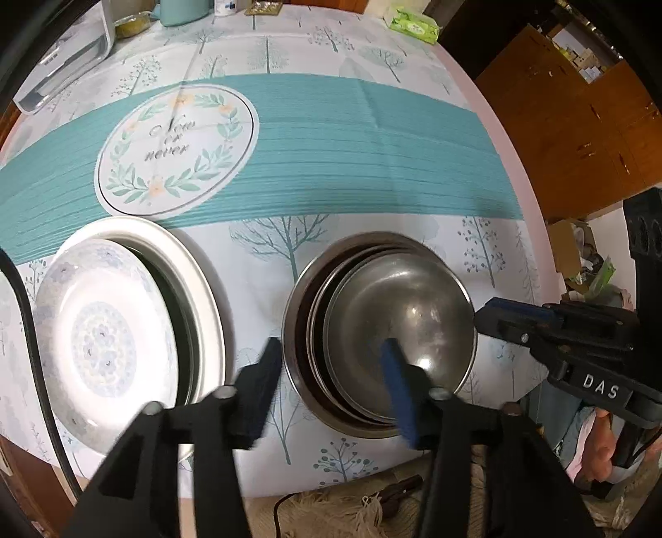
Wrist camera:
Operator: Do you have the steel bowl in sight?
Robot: Yes
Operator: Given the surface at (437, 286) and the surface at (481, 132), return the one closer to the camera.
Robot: surface at (437, 286)
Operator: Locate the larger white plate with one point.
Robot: (198, 289)
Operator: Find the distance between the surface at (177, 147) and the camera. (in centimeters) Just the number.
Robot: 20.7
